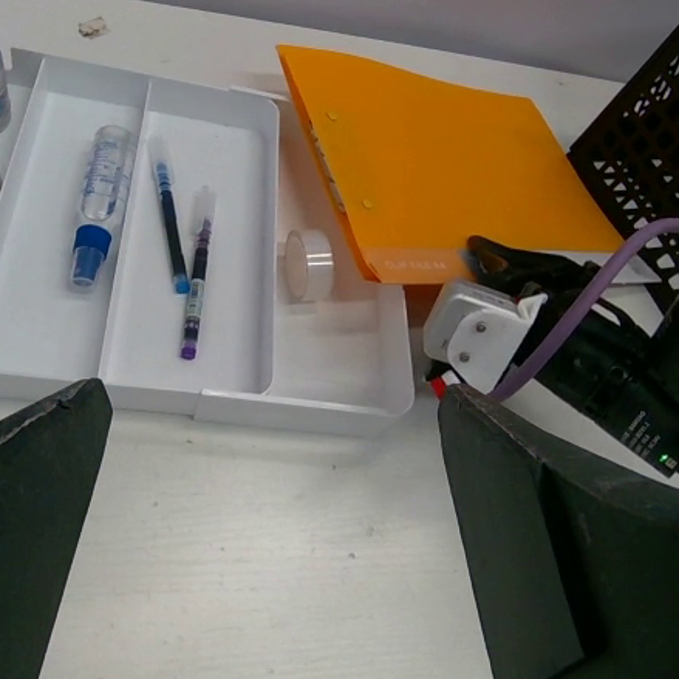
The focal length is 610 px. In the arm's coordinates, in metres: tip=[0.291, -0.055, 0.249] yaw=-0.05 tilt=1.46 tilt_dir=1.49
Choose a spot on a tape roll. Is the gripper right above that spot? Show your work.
Tape roll: at (310, 268)
Going straight down, the gripper lands at: (172, 575)
Offset right in the picture ≈ 0.067 m
Offset up in the picture ≈ 0.190 m
Picture right, in the arm's axes = (cos(yaw), sin(yaw)) = (cos(-0.05), sin(-0.05)) = (0.999, -0.050)
Picture up, in the arm's axes = (-sin(yaw), cos(yaw)) = (0.050, 0.999)
Move = offset right × picture right + offset up × picture up = 0.067 × (0.999, -0.050) + 0.190 × (0.050, 0.999) = (0.076, 0.186) m
New position = tip + move = (0.291, -0.055) + (0.076, 0.186) = (0.367, 0.131) m
Distance to move = √(0.076² + 0.186²) = 0.201 m
Lined up (within 0.02 m)? 0.201 ≥ 0.02, so no
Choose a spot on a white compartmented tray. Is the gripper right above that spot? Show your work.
White compartmented tray: at (324, 367)
Going straight down, the gripper lands at: (172, 575)
Offset right in the picture ≈ 0.089 m
Offset up in the picture ≈ 0.141 m
Picture right, in the arm's axes = (cos(yaw), sin(yaw)) = (cos(-0.05), sin(-0.05)) = (0.999, -0.050)
Picture up, in the arm's axes = (-sin(yaw), cos(yaw)) = (0.050, 0.999)
Move = offset right × picture right + offset up × picture up = 0.089 × (0.999, -0.050) + 0.141 × (0.050, 0.999) = (0.096, 0.136) m
New position = tip + move = (0.291, -0.055) + (0.096, 0.136) = (0.387, 0.081) m
Distance to move = √(0.096² + 0.136²) = 0.166 m
Lined up (within 0.02 m)? 0.166 ≥ 0.02, so no
